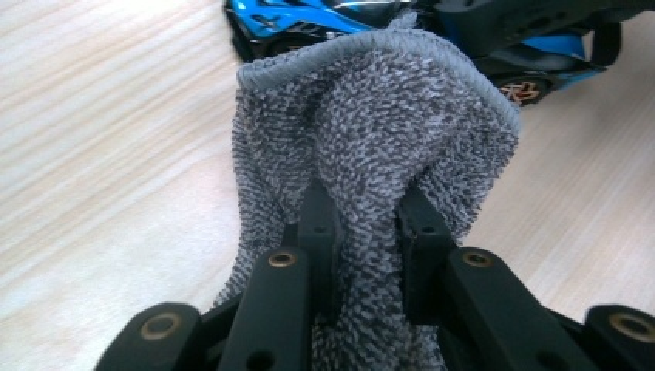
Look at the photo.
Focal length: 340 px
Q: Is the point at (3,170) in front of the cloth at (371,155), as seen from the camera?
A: Nope
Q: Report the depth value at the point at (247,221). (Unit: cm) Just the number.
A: 9.5
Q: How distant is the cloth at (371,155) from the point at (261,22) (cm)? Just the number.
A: 7.5
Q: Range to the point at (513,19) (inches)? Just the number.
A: 4.0
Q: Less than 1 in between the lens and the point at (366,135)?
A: Nope
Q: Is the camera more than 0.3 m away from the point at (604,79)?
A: Nope
